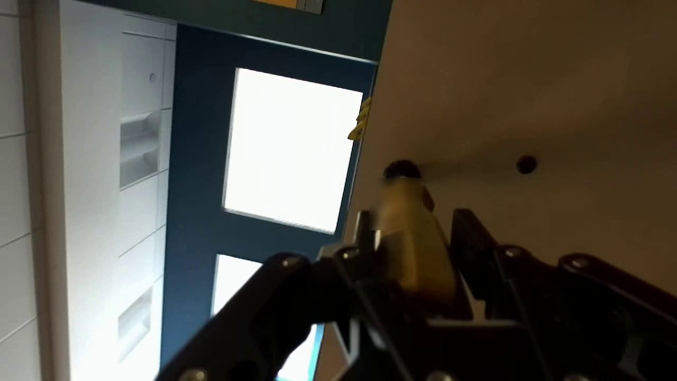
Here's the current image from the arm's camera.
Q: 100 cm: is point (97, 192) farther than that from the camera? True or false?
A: True
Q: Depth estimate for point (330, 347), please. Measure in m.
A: Point (330, 347) sits about 0.35 m away.
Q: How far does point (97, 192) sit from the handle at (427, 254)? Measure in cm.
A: Close to 294 cm.
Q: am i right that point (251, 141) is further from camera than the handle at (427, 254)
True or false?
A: True
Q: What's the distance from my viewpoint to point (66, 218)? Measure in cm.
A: 237 cm, roughly.
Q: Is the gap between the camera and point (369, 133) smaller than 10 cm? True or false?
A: False
